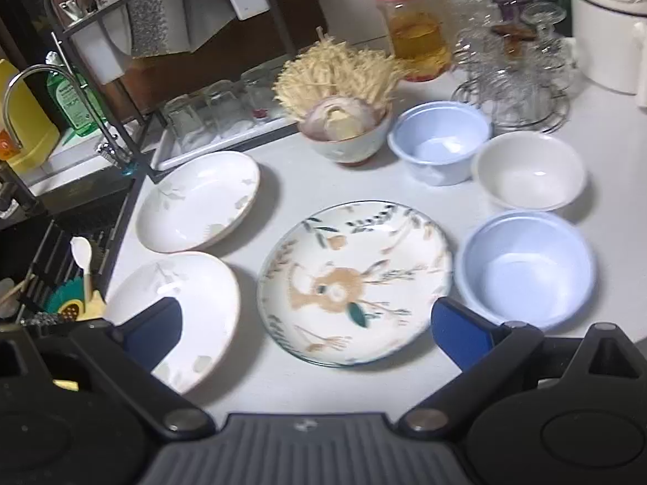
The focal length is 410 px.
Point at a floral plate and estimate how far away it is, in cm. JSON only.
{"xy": [354, 282], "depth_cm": 38.5}
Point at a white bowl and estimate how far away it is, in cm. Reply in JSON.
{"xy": [528, 180], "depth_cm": 41.3}
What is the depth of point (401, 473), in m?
0.044
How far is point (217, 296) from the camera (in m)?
0.425
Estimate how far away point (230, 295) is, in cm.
39.9
